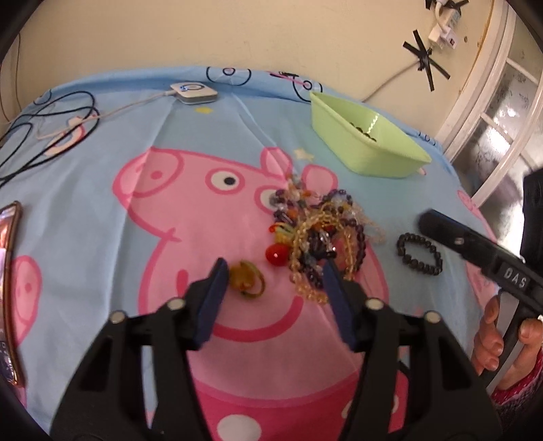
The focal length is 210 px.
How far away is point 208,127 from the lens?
22.9 centimetres

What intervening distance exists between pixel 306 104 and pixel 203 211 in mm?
333

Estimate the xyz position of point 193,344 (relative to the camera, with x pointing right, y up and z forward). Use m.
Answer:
(-0.029, -0.047, 0.061)

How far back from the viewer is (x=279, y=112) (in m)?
0.311

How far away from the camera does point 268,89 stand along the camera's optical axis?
1.116 feet

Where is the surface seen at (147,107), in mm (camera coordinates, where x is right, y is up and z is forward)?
(-185, 159, 235)

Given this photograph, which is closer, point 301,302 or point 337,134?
point 301,302

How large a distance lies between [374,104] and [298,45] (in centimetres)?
25.1

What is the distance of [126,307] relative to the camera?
0.297 feet

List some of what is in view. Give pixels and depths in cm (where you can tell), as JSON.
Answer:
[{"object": "yellow-green ornament", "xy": [245, 279], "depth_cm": 12.3}, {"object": "black bead bracelet", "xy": [419, 254]}, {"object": "phone", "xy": [8, 288]}, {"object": "green tray", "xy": [356, 145], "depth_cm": 21.6}, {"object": "pig-print cloth", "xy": [169, 237], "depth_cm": 12.9}, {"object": "red bead", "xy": [277, 254], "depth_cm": 13.5}]

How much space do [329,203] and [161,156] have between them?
0.548 feet

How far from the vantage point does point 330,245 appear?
0.476 ft

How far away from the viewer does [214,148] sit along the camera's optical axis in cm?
20.4

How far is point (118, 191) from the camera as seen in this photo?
138 mm

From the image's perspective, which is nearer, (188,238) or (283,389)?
(283,389)

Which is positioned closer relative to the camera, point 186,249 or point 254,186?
point 186,249

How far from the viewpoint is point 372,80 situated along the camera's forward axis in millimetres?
386

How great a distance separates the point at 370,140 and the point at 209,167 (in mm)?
165
